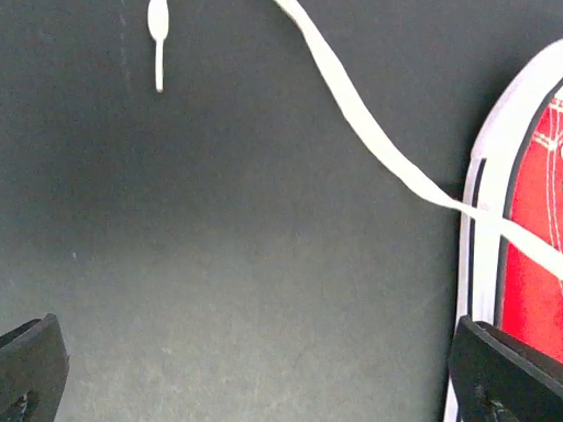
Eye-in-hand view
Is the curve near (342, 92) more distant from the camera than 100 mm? yes
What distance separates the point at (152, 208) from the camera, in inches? I'd say 6.6 in.
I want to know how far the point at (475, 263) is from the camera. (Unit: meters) It's 0.214 m away.
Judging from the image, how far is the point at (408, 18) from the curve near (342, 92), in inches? About 2.3 in, straight-line.
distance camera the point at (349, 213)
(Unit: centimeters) 20.2 cm.
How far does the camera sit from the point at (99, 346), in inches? Depth: 6.3 in.
